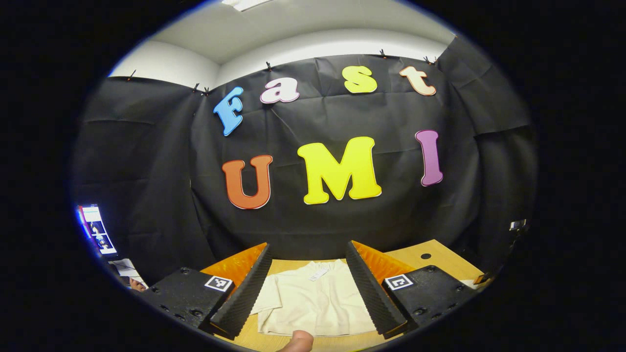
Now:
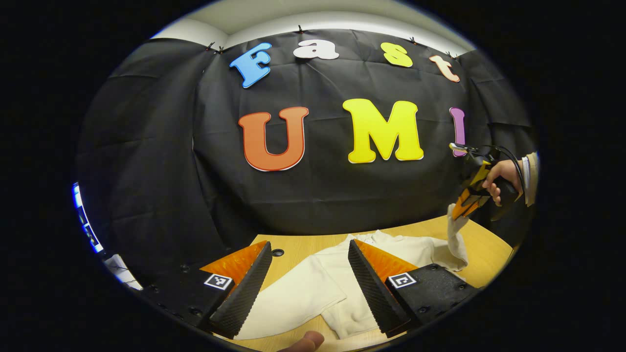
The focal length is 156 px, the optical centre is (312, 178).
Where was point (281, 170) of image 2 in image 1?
[255, 208]
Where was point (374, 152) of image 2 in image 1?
[327, 194]
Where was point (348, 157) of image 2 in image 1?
[304, 199]
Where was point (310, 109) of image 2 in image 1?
[273, 156]
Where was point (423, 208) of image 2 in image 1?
[389, 240]
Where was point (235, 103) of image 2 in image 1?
[219, 149]
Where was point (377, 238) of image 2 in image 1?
[334, 267]
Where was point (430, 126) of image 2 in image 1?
[390, 159]
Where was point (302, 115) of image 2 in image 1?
[268, 163]
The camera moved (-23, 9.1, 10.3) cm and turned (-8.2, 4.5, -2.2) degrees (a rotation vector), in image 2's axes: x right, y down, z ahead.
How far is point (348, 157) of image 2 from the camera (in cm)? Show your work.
Match in image 1: (304, 199)
Lens distortion: small
With the camera's turn undone = (304, 199) rotated by (8.2, -4.5, 2.2) degrees = (291, 176)
Disparity in x = 291 − 348 = -57 px
Pixels from centre = 291 − 312 = -21 px
Depth = (focal length × move right − pixels from centre × move ahead) ÷ disparity = (156 × (-23) − (-21) × 10.3) ÷ (-57) = (-3588 − (-216.3)) ÷ (-57) = -3371.7 ÷ (-57) = 59.2 cm
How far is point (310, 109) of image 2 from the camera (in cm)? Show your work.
Match in image 1: (273, 156)
Lens distortion: too large to triangulate
Depth by eye ≈ 58.5 cm
